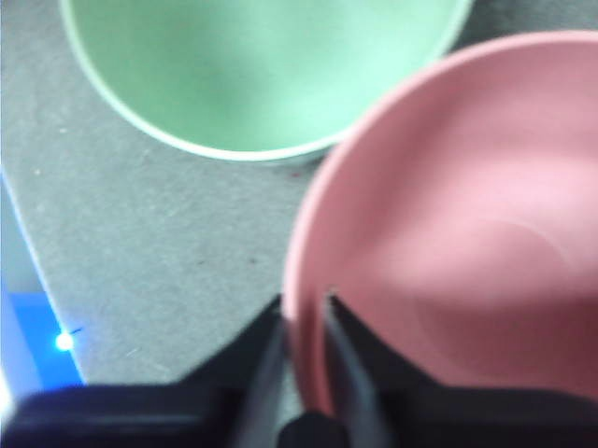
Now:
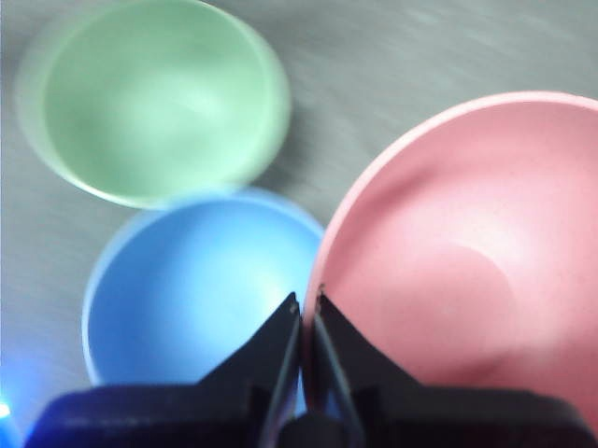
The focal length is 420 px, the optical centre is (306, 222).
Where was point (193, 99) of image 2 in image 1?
out of view
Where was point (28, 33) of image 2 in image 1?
out of view
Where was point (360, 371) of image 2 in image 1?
on the gripper
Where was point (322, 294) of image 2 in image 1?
on the gripper
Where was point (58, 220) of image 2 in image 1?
[128, 159]
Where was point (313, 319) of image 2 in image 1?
on the gripper
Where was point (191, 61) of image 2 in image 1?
out of view
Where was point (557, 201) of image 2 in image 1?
out of view
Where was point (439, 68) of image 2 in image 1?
out of view
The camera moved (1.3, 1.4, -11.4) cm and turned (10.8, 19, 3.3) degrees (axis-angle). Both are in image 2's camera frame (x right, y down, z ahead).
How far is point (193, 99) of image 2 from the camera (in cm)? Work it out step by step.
Match in image 1: out of view, so can't triangulate
Estimated depth ≈ 32.3 cm
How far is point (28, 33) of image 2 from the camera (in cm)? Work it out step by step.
Match in image 1: out of view, so can't triangulate
Estimated depth ≈ 31.9 cm
